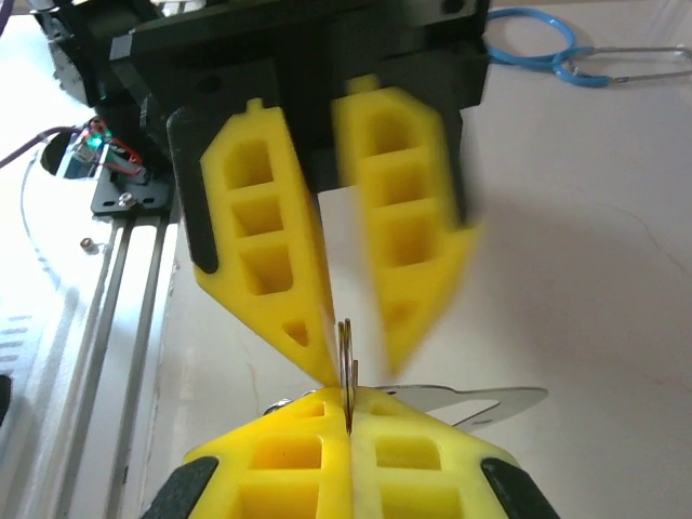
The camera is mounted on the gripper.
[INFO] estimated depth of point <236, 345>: 31 centimetres.
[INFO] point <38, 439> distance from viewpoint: 27 centimetres.
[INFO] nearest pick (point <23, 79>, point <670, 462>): Point <670, 462>.
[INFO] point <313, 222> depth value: 11 centimetres.
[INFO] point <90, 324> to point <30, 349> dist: 4 centimetres.
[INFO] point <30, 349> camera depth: 30 centimetres.
